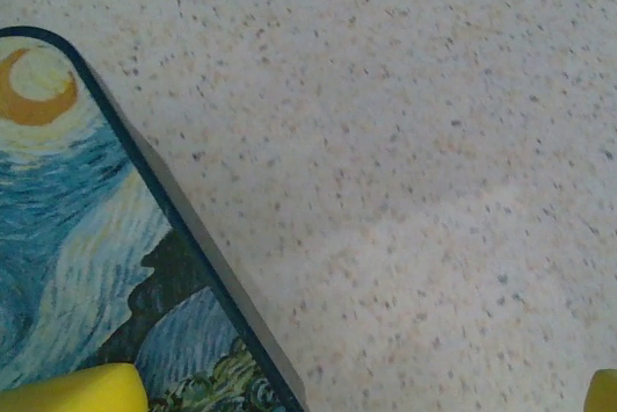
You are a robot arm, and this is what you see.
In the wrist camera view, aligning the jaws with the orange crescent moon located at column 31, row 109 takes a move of 7.7 cm left and 5.0 cm up.
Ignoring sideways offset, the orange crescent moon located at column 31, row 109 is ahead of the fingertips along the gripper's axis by 3.5 cm.
